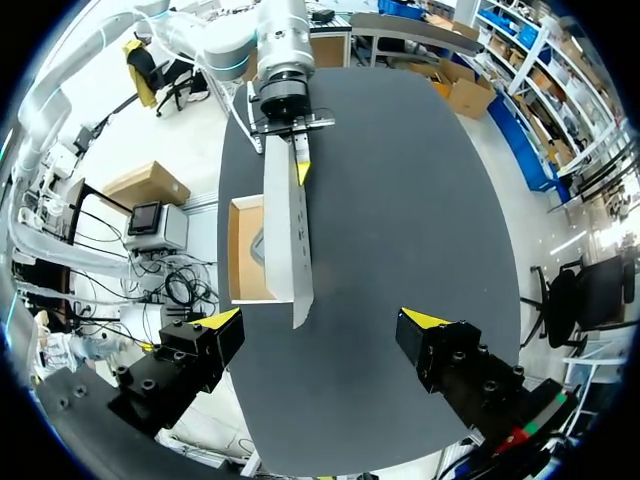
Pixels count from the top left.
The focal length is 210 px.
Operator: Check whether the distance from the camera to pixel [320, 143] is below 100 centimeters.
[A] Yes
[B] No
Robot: A
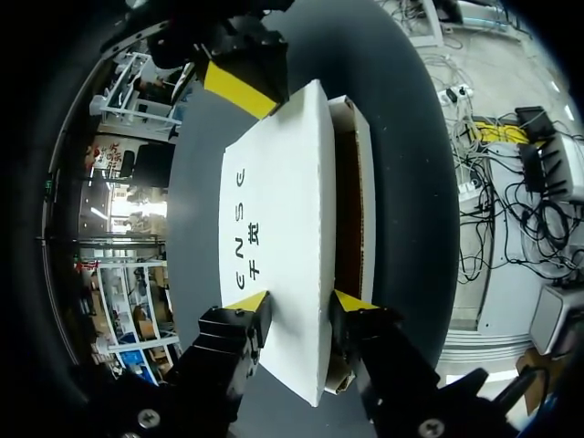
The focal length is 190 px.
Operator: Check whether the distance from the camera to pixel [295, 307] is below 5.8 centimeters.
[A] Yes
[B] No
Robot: B
